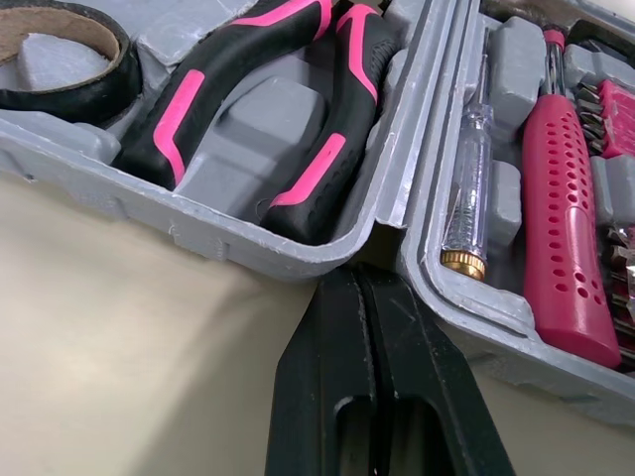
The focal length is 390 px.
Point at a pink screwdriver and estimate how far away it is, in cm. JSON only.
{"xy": [565, 207], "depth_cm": 10.7}
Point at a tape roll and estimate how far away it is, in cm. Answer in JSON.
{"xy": [69, 98], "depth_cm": 8.6}
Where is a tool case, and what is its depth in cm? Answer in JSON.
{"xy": [213, 239], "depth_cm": 8.0}
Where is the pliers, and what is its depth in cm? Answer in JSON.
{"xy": [228, 69], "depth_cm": 10.3}
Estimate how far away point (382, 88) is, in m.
0.121
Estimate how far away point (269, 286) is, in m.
0.093
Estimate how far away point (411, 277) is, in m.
0.080
